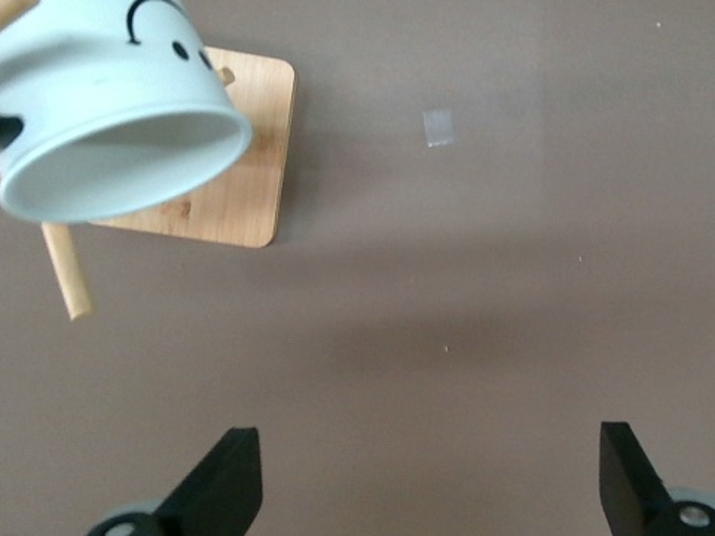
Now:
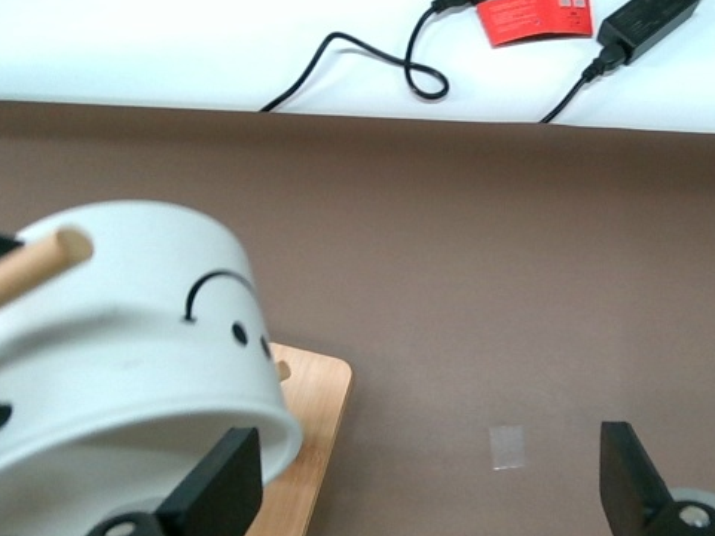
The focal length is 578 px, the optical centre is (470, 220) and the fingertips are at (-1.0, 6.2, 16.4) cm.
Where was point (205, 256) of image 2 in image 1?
out of view
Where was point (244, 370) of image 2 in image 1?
[192, 80]
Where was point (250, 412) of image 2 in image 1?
[206, 112]
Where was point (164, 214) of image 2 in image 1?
out of view
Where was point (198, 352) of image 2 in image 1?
[150, 69]
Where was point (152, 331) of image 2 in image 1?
[107, 54]
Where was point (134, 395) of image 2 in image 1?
[111, 104]
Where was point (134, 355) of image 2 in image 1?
[99, 74]
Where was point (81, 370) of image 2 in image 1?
[62, 88]
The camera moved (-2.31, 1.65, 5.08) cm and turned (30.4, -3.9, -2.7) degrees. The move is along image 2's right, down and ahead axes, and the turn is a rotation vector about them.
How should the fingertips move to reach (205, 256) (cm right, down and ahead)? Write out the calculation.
In image 1: out of view, so can't triangulate
Depth by eye ≈ 19.6 cm
Right of the camera = (x - centre x) · depth / focal length = (205 - 470) · 19.6 / 578 = -9.0 cm
Down from the camera = (y - centre y) · depth / focal length = (256 - 220) · 19.6 / 578 = 1.2 cm
From the fingertips = (right, down, depth) - fingertips = (-9.0, 1.2, 19.6) - (-1.0, 6.2, 16.4) = (-8.0, -5.0, 3.2) cm
If I closed now, would that point be between the fingertips? no
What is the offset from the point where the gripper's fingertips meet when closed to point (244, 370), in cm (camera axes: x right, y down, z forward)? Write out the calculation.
In image 1: (192, 80)
Lens distortion: small, but the parallax is too slight for a reliable depth
Depth by eye ≈ 17.6 cm
Right of the camera = (x - centre x) · depth / focal length = (244 - 470) · 17.6 / 578 = -6.9 cm
Down from the camera = (y - centre y) · depth / focal length = (370 - 220) · 17.6 / 578 = 4.6 cm
From the fingertips = (right, down, depth) - fingertips = (-6.9, 4.6, 17.6) - (-1.0, 6.2, 16.4) = (-5.9, -1.6, 1.2) cm
If I closed now, would that point be between the fingertips? no
